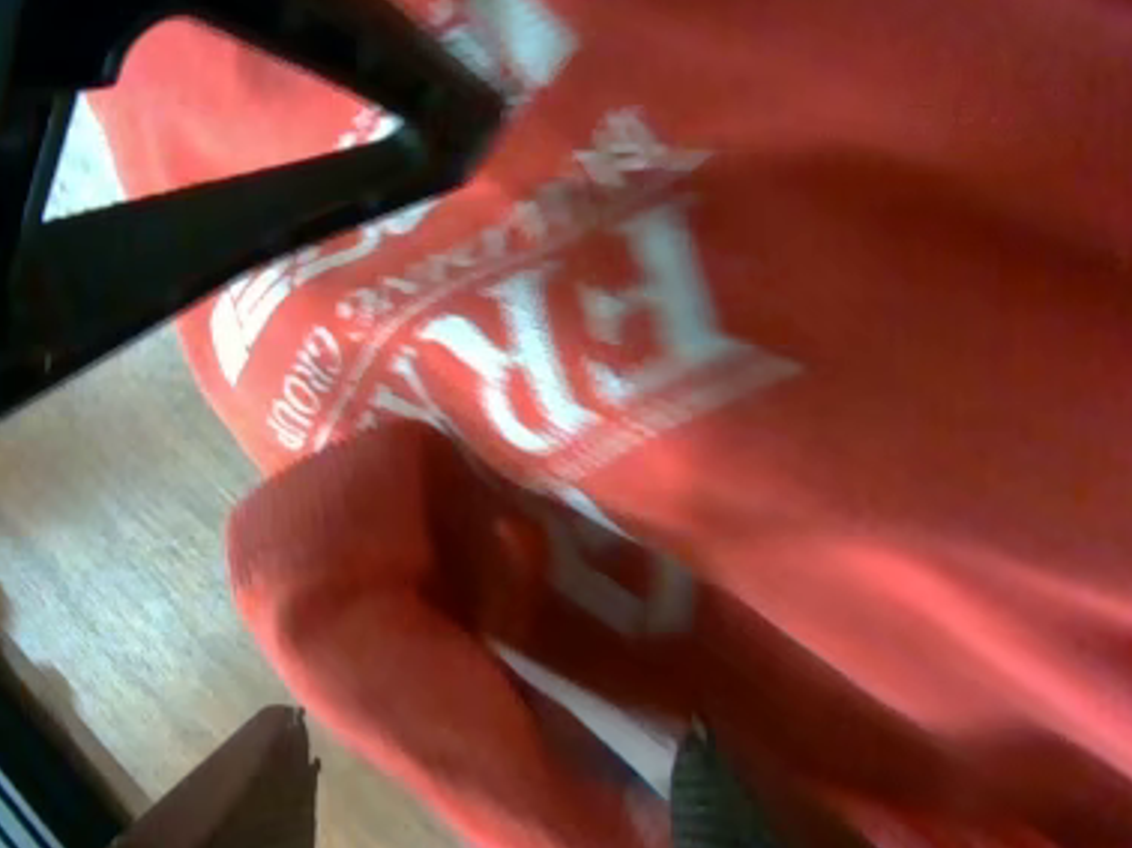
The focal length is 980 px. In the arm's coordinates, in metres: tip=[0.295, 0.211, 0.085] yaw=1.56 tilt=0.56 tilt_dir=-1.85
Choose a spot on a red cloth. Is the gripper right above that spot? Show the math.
Red cloth: pixel (923, 286)
Where the gripper would land: (750, 491)
Gap right in the picture ≈ 0.024 m
Gap up in the picture ≈ 0.038 m
Picture right, in the arm's axes = (cos(yaw), sin(yaw)) = (cos(1.56), sin(1.56)) = (0.011, 1.000)
Picture up, in the arm's axes = (-sin(yaw), cos(yaw)) = (-1.000, 0.011)
Move = gap right × picture right + gap up × picture up = 0.024 × (0.011, 1.000) + 0.038 × (-1.000, 0.011) = (-0.038, 0.024) m
New position = tip + move = (0.295, 0.211) + (-0.038, 0.024) = (0.257, 0.235) m
Distance to move = √((-0.038)² + 0.024²) = 0.045 m
Lined up (within 0.02 m)? 0.045 ≥ 0.02, so no
